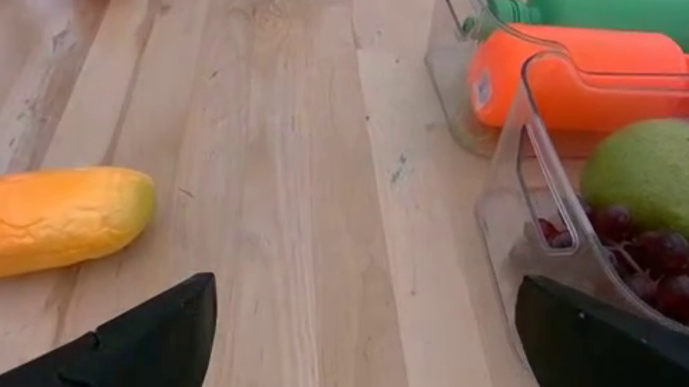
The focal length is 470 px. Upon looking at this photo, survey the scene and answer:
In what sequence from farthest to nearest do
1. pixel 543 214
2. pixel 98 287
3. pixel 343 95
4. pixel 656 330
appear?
pixel 343 95, pixel 98 287, pixel 543 214, pixel 656 330

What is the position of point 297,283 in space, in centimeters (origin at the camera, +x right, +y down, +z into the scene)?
(-2.9, 5.4, 27.6)

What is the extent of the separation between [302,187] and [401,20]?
0.779 feet

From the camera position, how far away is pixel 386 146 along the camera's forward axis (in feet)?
1.17

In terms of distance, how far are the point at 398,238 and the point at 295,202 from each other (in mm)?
73

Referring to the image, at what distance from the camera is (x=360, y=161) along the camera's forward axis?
1.133ft

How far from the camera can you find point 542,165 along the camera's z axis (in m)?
0.23

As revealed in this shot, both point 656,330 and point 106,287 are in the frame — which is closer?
point 656,330

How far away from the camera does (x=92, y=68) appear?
37.6 centimetres

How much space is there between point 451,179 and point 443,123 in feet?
0.20

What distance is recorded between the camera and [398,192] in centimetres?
33.0

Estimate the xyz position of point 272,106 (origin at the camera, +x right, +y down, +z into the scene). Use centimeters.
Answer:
(-5.8, -6.9, 37.2)

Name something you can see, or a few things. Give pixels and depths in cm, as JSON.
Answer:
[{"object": "green pear", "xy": [668, 181], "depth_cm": 26.7}]

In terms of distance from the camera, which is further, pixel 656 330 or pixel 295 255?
pixel 295 255

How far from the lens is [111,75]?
0.37m

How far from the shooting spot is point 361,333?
26.1 cm

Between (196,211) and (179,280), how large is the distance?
0.05 meters

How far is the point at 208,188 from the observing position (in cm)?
31.2
